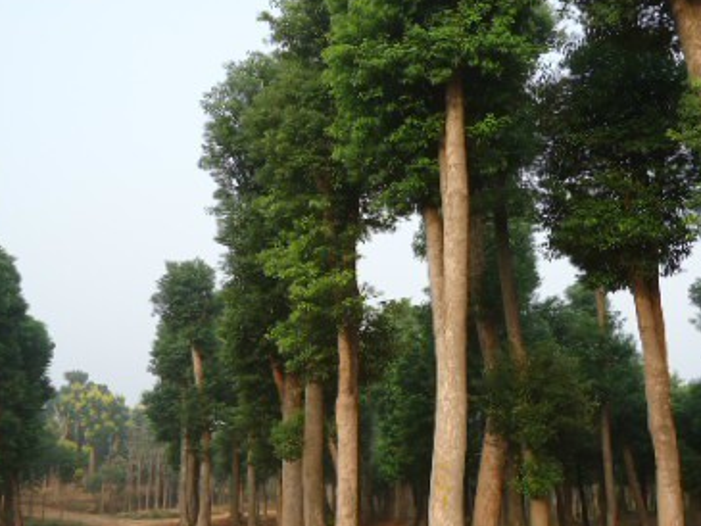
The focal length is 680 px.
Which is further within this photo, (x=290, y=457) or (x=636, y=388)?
(x=636, y=388)

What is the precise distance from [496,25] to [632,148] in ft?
14.3

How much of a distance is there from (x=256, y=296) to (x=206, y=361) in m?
23.7

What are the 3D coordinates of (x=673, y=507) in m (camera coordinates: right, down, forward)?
(6.39, 4.84, 13.34)

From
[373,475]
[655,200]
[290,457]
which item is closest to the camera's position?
[655,200]

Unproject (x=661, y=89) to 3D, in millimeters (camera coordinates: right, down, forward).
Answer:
(7165, -3999, 15332)

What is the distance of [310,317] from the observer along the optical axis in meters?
17.2

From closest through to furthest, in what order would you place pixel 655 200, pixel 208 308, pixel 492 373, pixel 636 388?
pixel 655 200
pixel 492 373
pixel 636 388
pixel 208 308

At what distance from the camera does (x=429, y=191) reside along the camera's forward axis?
48.0 feet

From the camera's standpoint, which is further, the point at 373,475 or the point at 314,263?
the point at 373,475

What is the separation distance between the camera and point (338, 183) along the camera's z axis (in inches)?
704

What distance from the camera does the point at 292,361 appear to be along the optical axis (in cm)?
1823

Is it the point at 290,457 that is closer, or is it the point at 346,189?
the point at 346,189

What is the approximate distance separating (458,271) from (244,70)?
545 inches

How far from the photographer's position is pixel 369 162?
15062 millimetres

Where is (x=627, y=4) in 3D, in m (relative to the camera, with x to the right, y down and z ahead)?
(5.77, -5.39, 13.89)

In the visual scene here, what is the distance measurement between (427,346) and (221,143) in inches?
603

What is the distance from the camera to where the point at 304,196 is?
18144 mm

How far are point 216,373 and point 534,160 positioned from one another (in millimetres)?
31201

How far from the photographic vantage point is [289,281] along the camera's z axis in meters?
20.2

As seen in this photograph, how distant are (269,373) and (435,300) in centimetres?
1548

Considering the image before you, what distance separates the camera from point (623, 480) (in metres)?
48.1

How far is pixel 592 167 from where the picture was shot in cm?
1578
